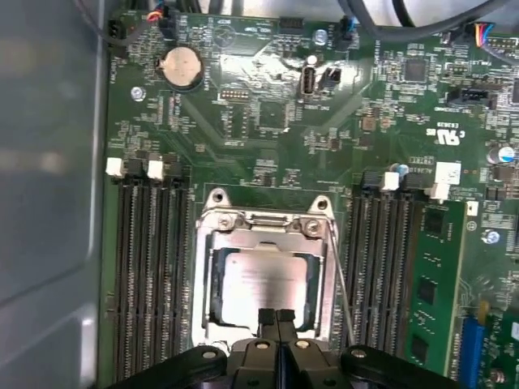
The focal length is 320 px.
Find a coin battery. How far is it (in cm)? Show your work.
Location: (182, 66)
Edges: (168, 49), (197, 86)
Span in the image = sqrt((197 - 168)**2 + (86 - 49)**2) = 47 px
Physical span ~ 2.3 cm
Distance = focal length * physical span / span in the image = 320 * 2.3 / 47 = 15.7 cm
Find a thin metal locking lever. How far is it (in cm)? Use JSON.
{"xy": [343, 292], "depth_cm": 17.4}
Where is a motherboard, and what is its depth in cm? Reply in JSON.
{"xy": [268, 121], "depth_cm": 17.1}
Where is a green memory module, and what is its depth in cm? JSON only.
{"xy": [430, 292], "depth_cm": 15.4}
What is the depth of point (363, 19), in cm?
14.3
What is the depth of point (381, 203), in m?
0.168
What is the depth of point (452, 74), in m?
0.169
